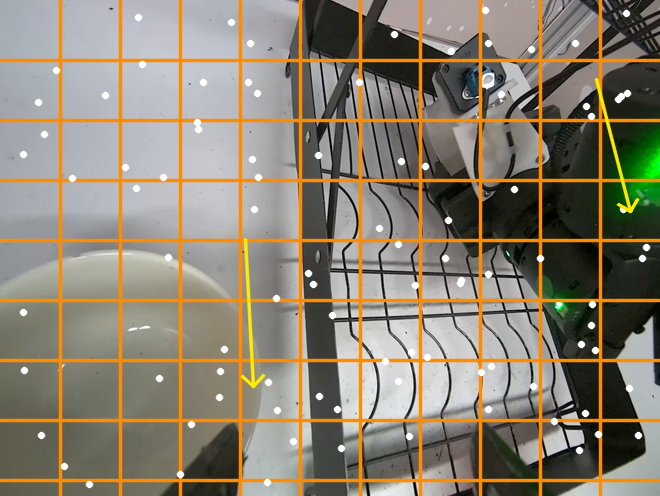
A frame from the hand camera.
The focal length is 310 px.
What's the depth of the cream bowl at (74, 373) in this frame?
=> 16 centimeters.
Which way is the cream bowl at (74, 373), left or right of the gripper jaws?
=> Left.
